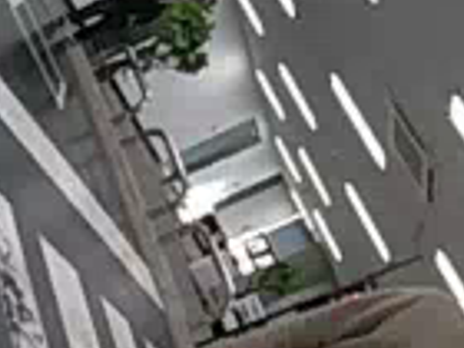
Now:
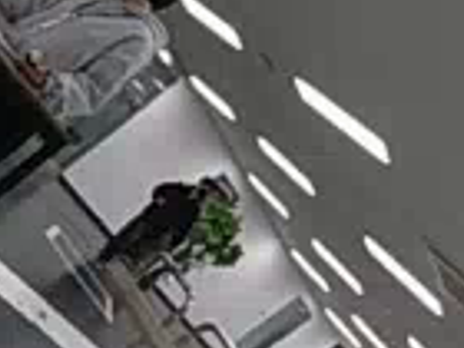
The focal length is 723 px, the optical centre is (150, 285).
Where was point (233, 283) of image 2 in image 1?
[192, 92]
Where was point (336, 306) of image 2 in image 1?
[286, 136]
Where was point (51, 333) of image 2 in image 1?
[0, 110]
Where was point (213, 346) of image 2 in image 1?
[158, 151]
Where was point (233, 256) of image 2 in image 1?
[197, 64]
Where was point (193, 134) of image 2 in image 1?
out of view
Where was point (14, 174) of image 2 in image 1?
out of view
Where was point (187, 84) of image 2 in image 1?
out of view
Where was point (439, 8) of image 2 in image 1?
out of view
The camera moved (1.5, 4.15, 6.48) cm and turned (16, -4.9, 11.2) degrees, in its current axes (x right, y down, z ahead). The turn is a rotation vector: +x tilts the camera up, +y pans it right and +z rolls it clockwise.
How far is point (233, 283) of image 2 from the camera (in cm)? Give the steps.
In image 1: (192, 92)
Lens distortion: small
With the camera's turn undone = (192, 92) rotated by (-16, 4.9, -11.2) degrees = (234, 286)
Disparity in y = 286 - 283 = 3 px, too small to triangulate
Depth by eye ≈ 698.4 cm
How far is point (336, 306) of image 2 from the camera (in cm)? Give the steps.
In image 1: (286, 136)
Lens distortion: small
With the camera's turn undone = (286, 136) rotated by (-16, 4.9, -11.2) degrees = (335, 309)
Disparity in y = 309 - 306 = 3 px, too small to triangulate
Depth by eye ≈ 692.8 cm
